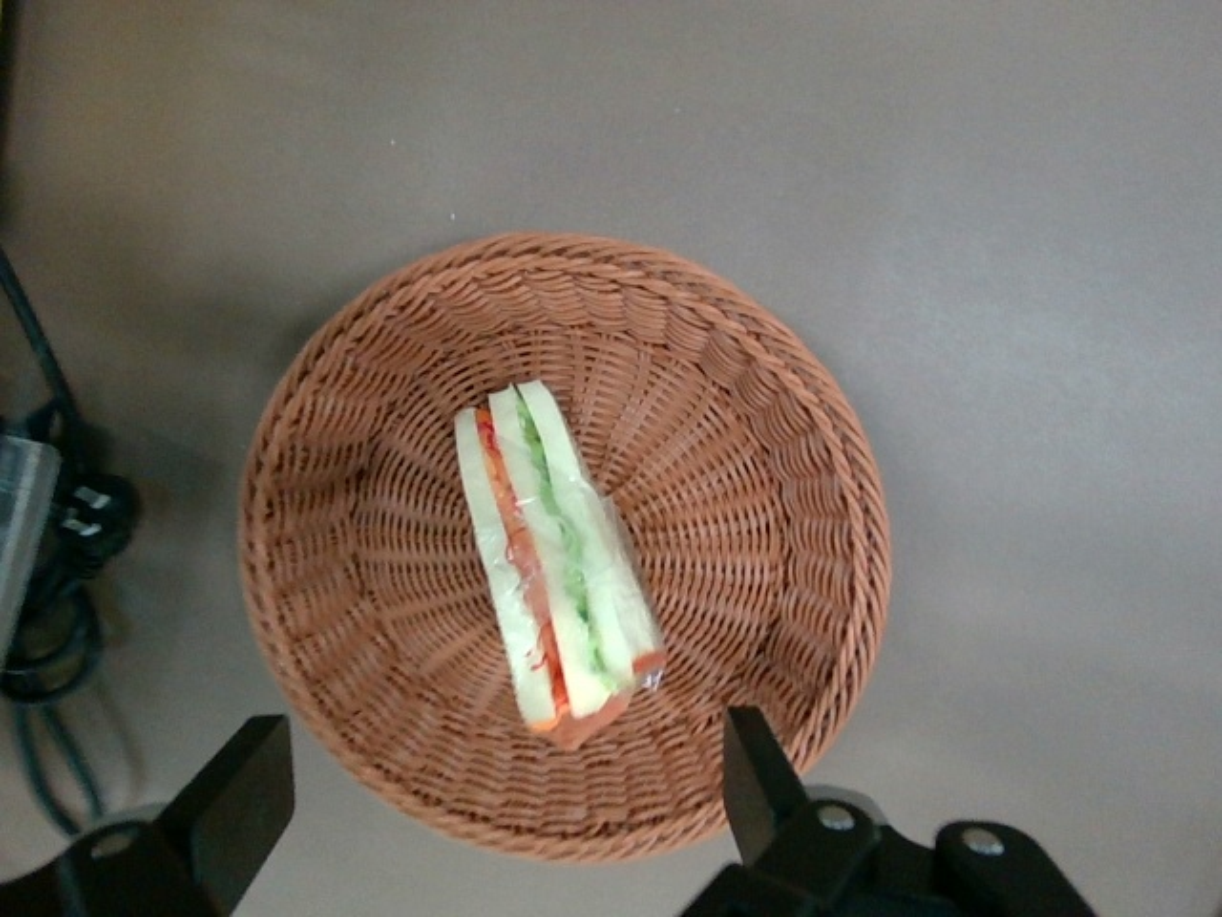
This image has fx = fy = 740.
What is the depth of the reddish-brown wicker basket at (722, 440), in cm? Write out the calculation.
True span ≈ 28.9 cm
Edge pixels: (243, 547), (888, 547)
Span in the image = 888 − 243 = 645 px
Depth = focal length × true span ÷ span in the image = 740 × 28.9 ÷ 645 = 33.2 cm
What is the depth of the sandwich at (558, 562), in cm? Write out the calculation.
True span ≈ 5.4 cm
Edge pixels: (490, 580), (625, 546)
Span in the image = √((625 − 490)² + (580 − 546)²) = 139 px
Depth = focal length × true span ÷ span in the image = 740 × 5.4 ÷ 139 = 28.7 cm
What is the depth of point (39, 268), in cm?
37.9
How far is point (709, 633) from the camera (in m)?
0.37
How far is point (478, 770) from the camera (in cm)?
37.9
